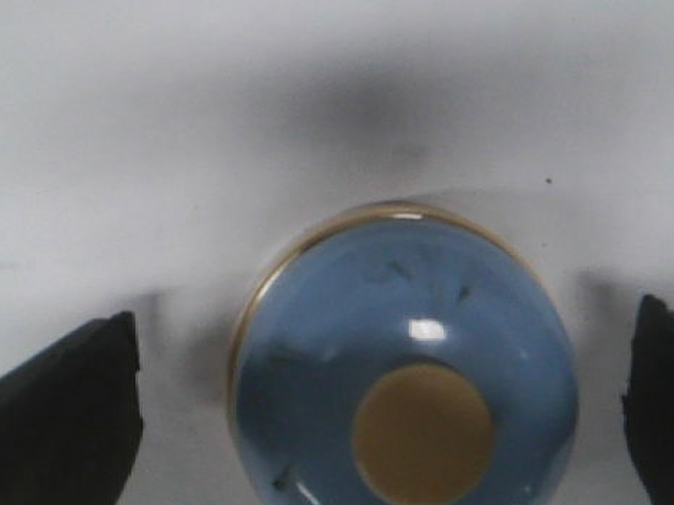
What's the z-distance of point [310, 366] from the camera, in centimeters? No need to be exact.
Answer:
11 centimeters
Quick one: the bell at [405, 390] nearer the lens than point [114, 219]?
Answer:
yes
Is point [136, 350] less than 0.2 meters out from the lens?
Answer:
yes
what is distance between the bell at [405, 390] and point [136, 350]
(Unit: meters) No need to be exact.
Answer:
0.04 meters
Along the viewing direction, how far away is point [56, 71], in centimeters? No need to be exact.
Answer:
14 centimeters
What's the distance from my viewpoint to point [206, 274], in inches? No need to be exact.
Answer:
6 inches
